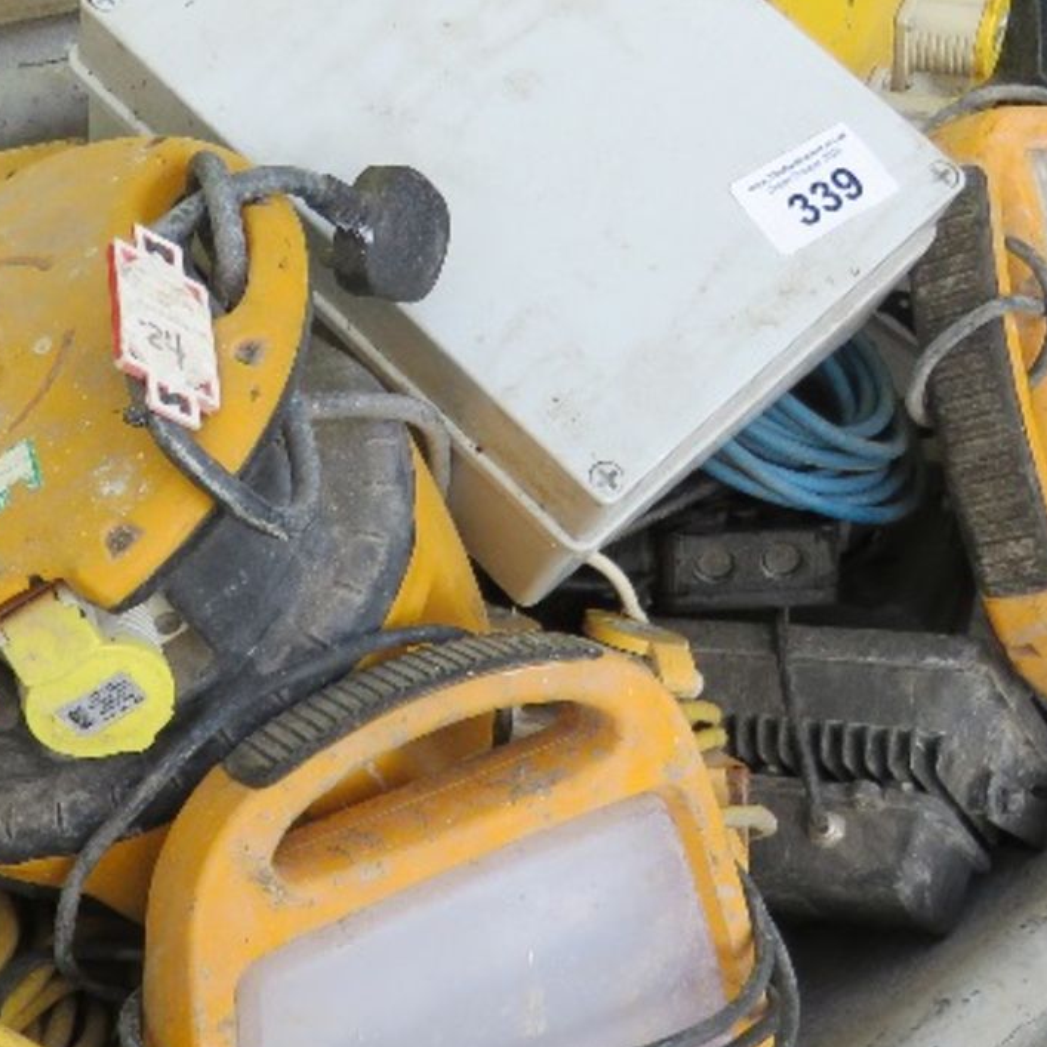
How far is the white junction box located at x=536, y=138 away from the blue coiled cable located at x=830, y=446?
approximately 23 cm

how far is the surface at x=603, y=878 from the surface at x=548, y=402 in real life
approximately 22 cm

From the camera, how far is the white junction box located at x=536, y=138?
approximately 122 cm

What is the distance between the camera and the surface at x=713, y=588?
approximately 132 cm

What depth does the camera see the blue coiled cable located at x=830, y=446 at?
approximately 131 cm

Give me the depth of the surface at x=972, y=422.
approximately 127 cm

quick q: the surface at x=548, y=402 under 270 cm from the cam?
yes

